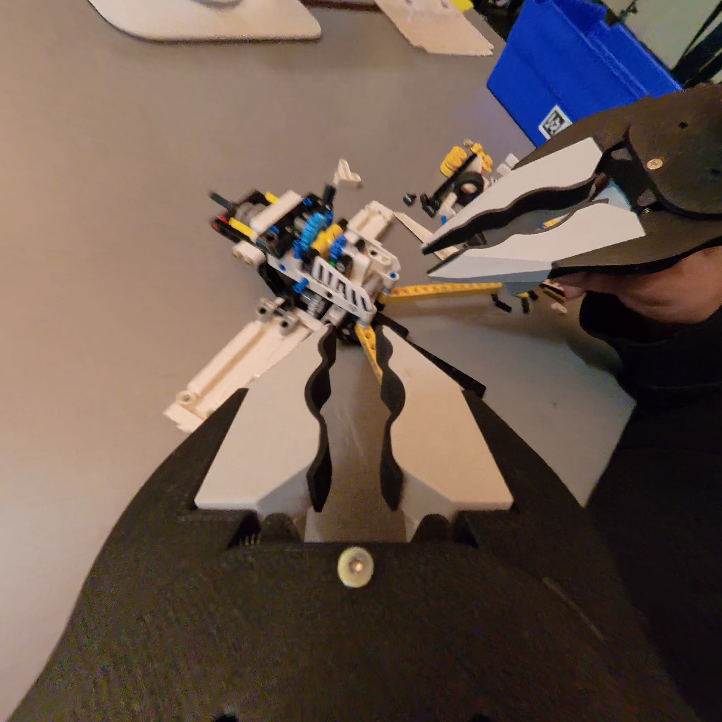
**Compute the norm of the vector from the grey table at (x=117, y=195) to point (x=567, y=307).**
400 mm.

**For this image, determine the depth of point (x=615, y=39).**
465 mm.

**Point (x=26, y=331) to point (x=666, y=256), how far?**
314 mm.

**Depth reading at the grey table at (x=117, y=195)?**
198 mm.

**From point (x=615, y=39), how far is point (x=584, y=161)?**
562 mm.

